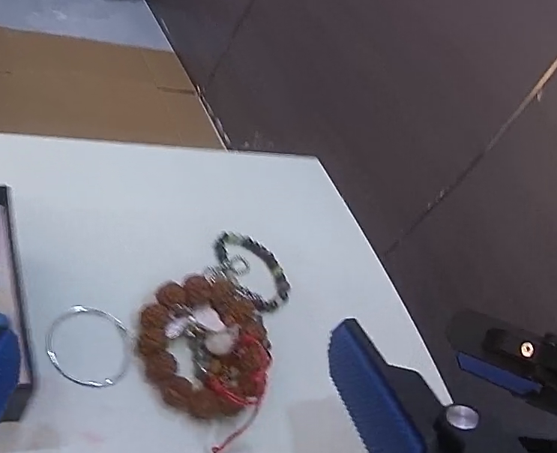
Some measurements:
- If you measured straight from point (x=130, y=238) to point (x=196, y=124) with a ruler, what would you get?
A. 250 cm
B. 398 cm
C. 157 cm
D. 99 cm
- D. 99 cm
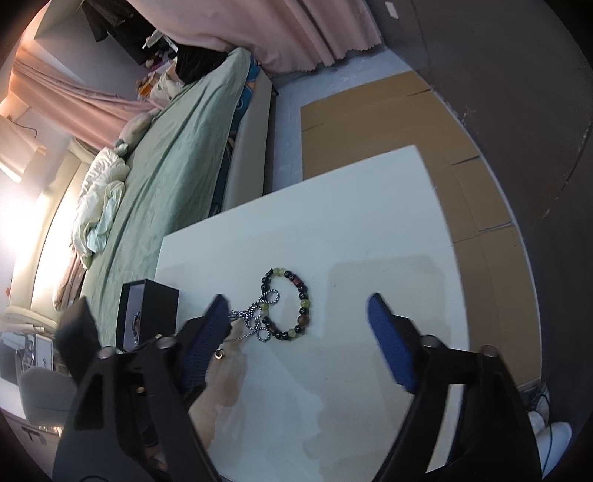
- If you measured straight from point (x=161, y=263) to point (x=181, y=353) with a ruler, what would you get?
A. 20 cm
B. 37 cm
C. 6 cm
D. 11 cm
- B. 37 cm
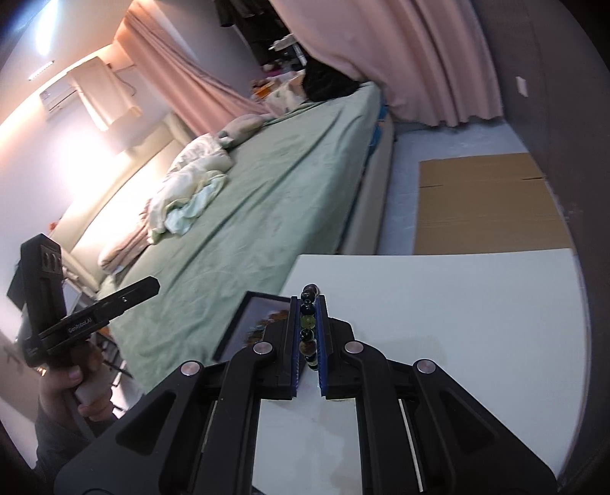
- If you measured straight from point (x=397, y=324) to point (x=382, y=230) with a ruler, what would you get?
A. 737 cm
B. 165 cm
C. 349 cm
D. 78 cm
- D. 78 cm
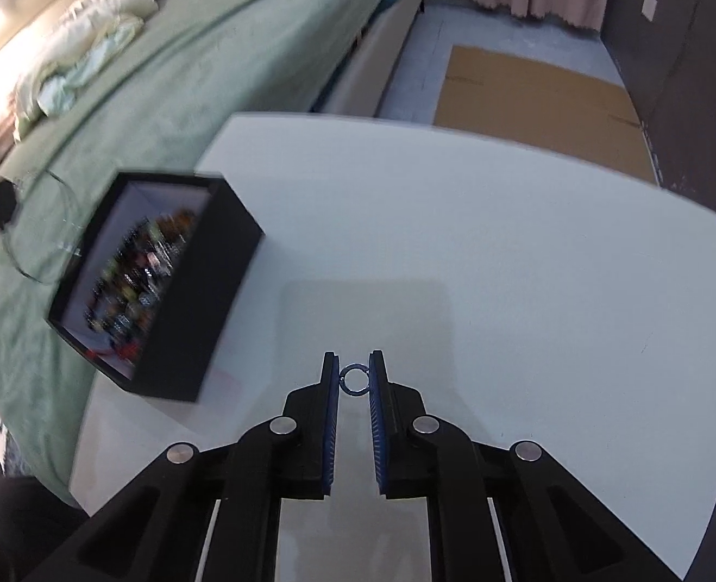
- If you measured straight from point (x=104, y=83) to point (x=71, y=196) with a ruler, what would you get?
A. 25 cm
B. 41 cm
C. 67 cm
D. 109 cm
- B. 41 cm
